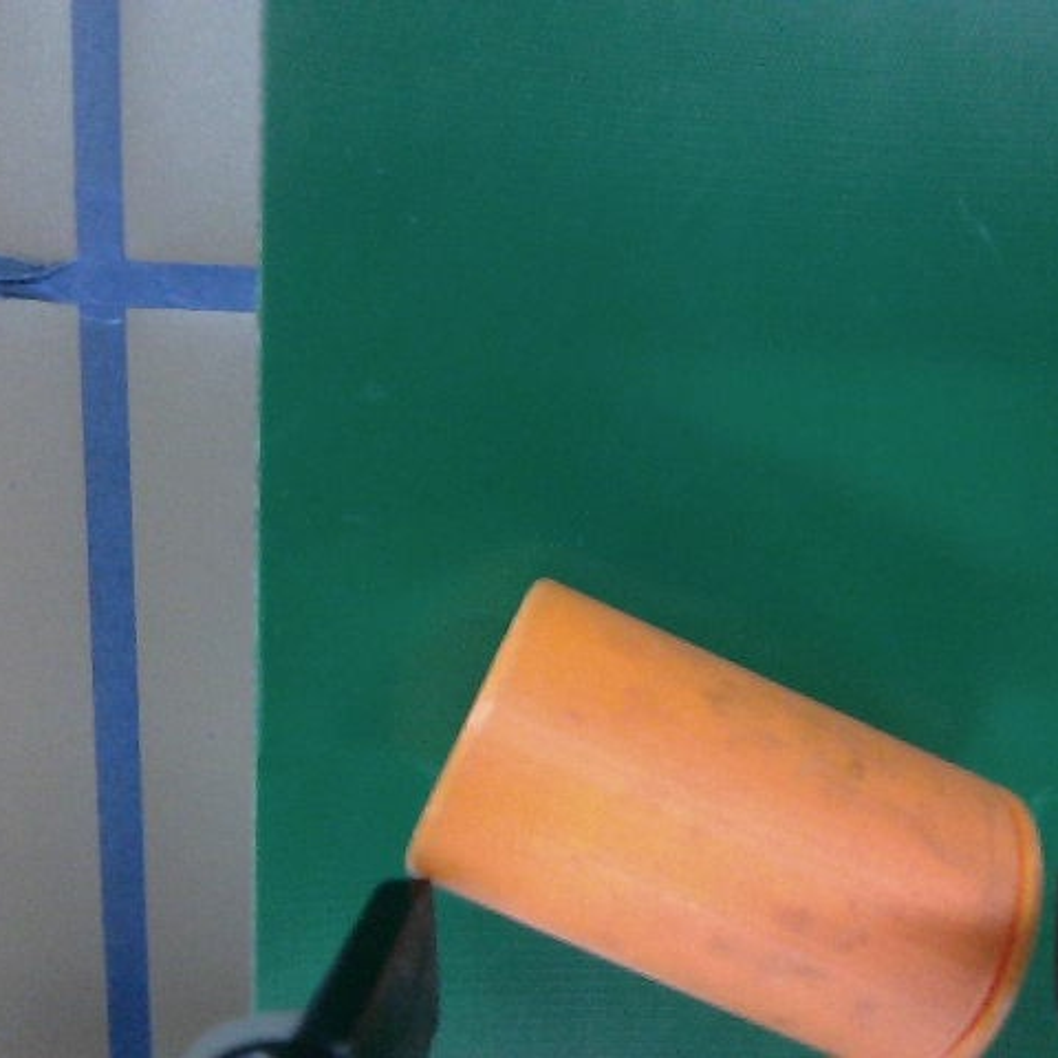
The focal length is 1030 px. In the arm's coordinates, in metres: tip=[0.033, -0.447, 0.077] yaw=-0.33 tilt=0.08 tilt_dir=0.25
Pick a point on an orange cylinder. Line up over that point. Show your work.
Orange cylinder: at (642, 799)
Where the gripper would land: (738, 898)
Offset right in the image ~ -0.015 m
Offset up in the image ~ 0.023 m
Image right, in the arm's axes = (cos(yaw), sin(yaw)) = (cos(-0.33), sin(-0.33)) = (0.946, -0.324)
Image up, in the arm's axes = (-sin(yaw), cos(yaw)) = (0.324, 0.946)
Move = offset right * image right + offset up * image up = -0.015 * (0.946, -0.324) + 0.023 * (0.324, 0.946) = (-0.007, 0.027) m
New position = tip + move = (0.033, -0.447) + (-0.007, 0.027) = (0.026, -0.420) m
Distance to move = sqrt((-0.007)**2 + 0.027**2) = 0.028 m
Lined up before moving (within 0.02 m)? 0.028 >= 0.02, so no
